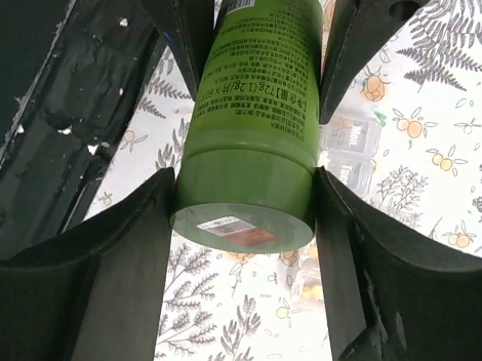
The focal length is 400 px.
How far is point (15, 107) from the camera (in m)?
0.300
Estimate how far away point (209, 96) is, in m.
0.143
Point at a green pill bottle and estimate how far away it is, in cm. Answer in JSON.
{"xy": [250, 152], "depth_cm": 12.5}
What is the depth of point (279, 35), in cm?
15.2
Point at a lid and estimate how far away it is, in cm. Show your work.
Location: (243, 199)
Opposite edges: (176, 201), (312, 201)
Span in the image = 312 - 176 = 136 px
Actual span ≈ 4.3 cm
Distance from the camera = focal length * actual span / span in the image = 400 * 4.3 / 136 = 12.6 cm
